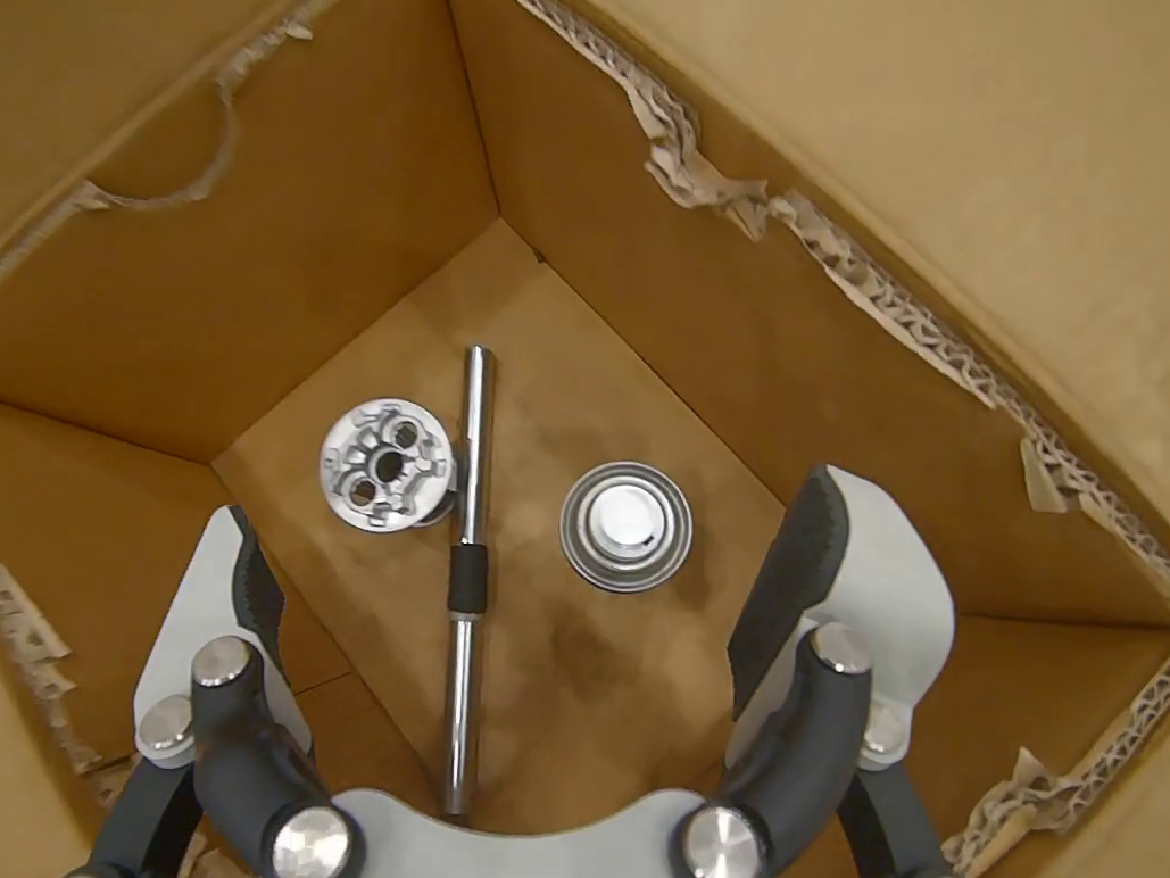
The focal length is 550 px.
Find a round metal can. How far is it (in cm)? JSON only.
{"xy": [628, 527], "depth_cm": 26.7}
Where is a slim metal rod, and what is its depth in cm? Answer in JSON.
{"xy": [465, 594], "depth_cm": 26.2}
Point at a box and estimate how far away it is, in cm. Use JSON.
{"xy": [901, 173], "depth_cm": 12.0}
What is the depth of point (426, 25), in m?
0.193
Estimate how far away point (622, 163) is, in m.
0.175
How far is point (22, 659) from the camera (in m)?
0.143
